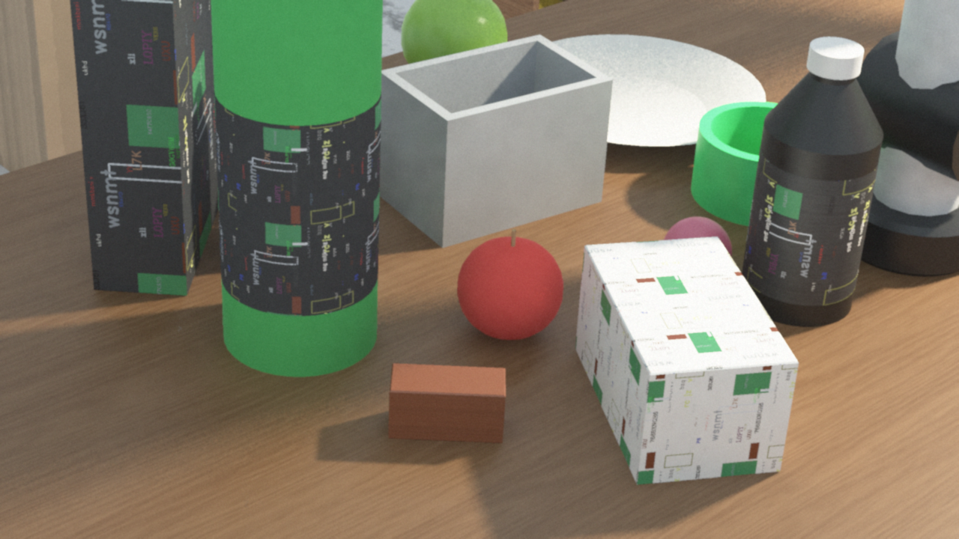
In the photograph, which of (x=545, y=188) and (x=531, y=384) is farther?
(x=545, y=188)

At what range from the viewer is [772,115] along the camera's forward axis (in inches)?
38.80

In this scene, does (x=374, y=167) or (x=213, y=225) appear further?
(x=213, y=225)

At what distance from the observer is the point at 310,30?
0.84 metres

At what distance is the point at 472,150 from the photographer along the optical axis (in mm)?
1054

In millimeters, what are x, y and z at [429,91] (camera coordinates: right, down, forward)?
(-32, -115, 1110)

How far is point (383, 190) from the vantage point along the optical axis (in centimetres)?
112.5

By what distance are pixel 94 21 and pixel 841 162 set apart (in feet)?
1.38

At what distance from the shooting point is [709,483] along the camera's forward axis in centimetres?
88.4

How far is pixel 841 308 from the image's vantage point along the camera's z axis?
1.02 m

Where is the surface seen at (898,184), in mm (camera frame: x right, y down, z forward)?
(261, -53, 1067)

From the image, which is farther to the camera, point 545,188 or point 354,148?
point 545,188

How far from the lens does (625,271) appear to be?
3.042 feet

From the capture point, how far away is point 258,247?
911 millimetres

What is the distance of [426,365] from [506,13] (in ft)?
6.52

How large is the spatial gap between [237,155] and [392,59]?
446 mm

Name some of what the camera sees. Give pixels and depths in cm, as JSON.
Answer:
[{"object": "box", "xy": [446, 403], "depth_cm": 89.2}]

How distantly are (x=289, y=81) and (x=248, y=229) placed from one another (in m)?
0.09
